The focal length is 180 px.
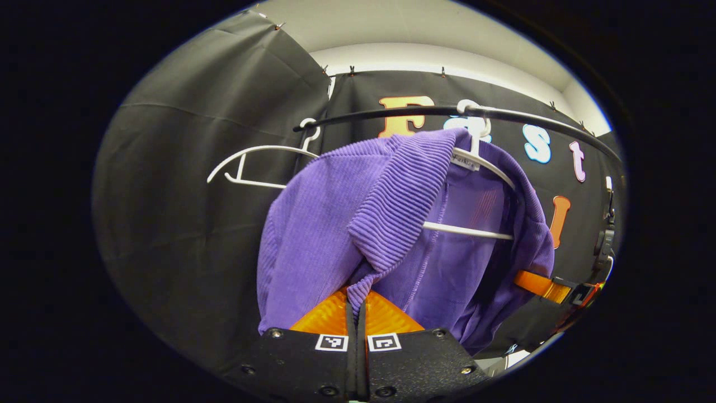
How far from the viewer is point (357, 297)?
0.115 metres

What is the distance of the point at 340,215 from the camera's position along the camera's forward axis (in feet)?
0.462

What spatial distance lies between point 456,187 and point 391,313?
0.553 feet

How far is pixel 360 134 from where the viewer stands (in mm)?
823

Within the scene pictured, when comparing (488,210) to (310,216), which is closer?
(310,216)

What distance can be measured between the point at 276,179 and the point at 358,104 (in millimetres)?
615

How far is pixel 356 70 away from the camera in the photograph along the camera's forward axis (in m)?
0.849

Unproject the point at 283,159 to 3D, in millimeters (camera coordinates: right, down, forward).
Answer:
(-291, -203, 649)

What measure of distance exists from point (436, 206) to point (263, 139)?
603 millimetres

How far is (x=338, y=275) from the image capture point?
0.131 m

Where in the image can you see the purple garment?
(336, 224)

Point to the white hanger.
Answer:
[476,145]

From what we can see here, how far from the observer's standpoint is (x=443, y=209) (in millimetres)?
185

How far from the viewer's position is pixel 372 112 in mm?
263

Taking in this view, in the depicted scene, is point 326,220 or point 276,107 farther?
point 276,107

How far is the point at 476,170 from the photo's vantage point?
0.182m

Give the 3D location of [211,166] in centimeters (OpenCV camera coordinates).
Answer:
(-40.4, -11.9, 36.2)

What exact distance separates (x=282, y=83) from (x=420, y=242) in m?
0.795

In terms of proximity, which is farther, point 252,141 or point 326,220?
point 252,141
